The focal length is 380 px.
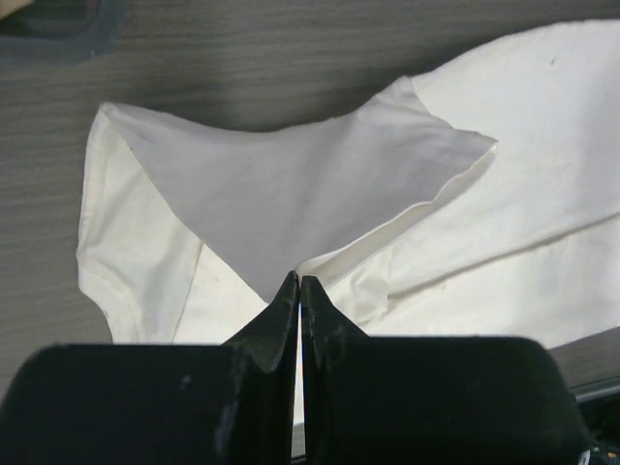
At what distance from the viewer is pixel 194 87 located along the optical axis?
31.0 centimetres

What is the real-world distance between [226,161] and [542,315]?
0.40 m

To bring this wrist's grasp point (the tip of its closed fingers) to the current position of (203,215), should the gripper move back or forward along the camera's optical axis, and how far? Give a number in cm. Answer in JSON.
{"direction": "forward", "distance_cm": 11.6}

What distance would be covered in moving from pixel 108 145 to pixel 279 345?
29.2cm

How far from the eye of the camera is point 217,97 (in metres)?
0.32

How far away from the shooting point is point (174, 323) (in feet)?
1.15

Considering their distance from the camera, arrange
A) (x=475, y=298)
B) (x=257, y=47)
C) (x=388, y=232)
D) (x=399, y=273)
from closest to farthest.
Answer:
(x=388, y=232)
(x=257, y=47)
(x=399, y=273)
(x=475, y=298)

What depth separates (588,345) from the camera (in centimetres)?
47.2

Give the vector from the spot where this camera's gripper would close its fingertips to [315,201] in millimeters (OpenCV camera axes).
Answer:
(6, -40, 102)

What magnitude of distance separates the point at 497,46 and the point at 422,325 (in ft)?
0.94

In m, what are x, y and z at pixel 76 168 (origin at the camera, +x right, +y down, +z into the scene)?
(-0.190, -0.054, 0.304)

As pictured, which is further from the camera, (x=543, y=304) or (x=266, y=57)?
(x=543, y=304)

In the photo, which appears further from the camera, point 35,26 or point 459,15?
point 459,15

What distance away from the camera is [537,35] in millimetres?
361

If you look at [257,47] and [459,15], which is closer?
[257,47]

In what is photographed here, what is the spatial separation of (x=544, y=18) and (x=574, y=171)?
0.16m

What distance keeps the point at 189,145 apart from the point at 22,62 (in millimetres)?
138

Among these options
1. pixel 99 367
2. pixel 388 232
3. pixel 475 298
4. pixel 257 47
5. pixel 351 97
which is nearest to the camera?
pixel 99 367

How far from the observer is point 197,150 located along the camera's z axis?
287 millimetres

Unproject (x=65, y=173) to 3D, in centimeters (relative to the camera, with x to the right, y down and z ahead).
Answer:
(-19.8, -4.9, 30.4)

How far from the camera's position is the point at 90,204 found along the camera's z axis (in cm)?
31.3

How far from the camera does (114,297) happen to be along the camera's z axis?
0.33m

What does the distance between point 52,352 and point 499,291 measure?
0.45 meters

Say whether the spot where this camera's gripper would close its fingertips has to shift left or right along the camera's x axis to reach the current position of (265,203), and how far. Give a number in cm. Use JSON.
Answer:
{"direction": "left", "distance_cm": 2.8}

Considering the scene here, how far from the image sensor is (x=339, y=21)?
321 mm

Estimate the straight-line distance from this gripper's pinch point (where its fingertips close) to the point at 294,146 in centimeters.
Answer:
17.5

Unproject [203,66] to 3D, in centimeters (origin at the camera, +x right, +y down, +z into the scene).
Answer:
(-8.7, -13.7, 30.8)
